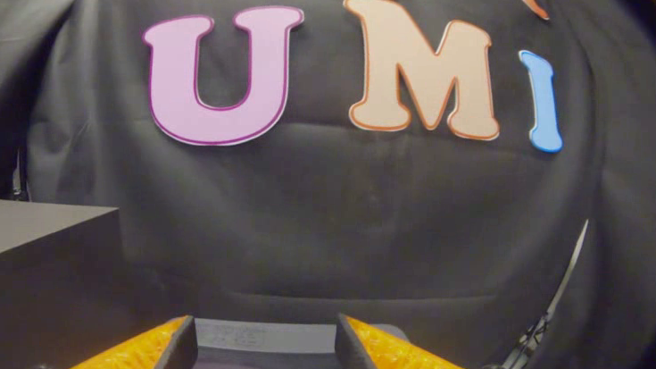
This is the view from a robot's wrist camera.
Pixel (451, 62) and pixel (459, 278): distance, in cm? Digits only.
48.9

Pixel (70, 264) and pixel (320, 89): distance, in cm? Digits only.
44.2

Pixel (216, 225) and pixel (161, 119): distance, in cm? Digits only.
25.2

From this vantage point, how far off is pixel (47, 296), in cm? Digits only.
13.4

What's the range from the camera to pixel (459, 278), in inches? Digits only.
21.9

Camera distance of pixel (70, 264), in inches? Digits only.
6.9

